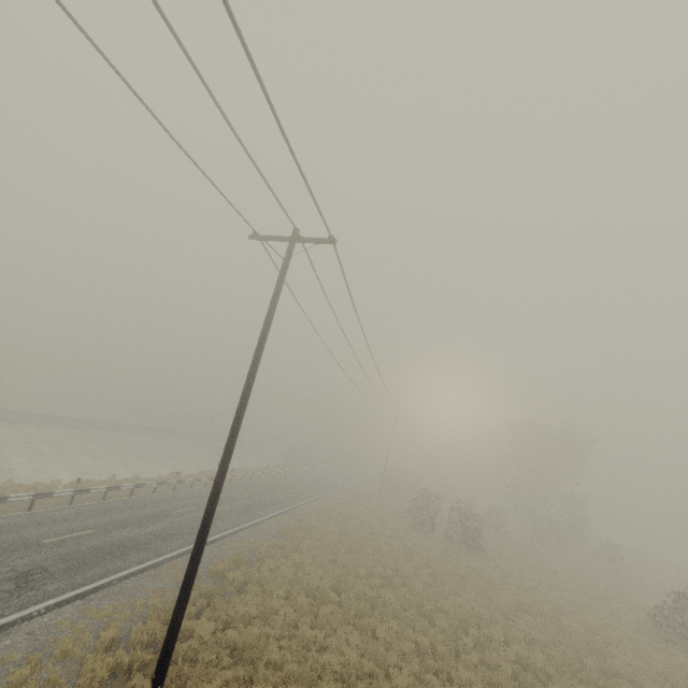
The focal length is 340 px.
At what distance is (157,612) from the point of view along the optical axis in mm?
10578

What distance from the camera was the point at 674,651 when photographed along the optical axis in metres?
16.4

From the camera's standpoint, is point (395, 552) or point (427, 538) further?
point (427, 538)

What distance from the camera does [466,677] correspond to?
10.7 metres

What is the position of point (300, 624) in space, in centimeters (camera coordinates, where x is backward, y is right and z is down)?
(-1195, -151, 972)

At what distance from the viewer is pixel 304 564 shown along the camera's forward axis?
55.9 ft

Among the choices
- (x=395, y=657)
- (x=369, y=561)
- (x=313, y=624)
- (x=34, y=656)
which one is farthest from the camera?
(x=369, y=561)

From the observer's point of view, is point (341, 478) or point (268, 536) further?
point (341, 478)

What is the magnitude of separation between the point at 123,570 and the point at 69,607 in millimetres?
2547

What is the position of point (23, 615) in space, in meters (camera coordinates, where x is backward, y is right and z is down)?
(-9.29, -8.66, 7.33)

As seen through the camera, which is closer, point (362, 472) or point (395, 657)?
point (395, 657)

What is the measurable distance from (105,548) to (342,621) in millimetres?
9796

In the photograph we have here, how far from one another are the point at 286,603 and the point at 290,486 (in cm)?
2525

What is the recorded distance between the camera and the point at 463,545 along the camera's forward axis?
28281mm

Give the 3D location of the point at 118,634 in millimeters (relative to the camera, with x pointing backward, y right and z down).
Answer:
(-9094, -5954, 7687)

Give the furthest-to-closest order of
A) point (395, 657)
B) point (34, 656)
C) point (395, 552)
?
point (395, 552), point (395, 657), point (34, 656)

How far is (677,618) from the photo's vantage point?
1722 cm

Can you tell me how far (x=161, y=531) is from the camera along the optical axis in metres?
16.9

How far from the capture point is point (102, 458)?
113ft
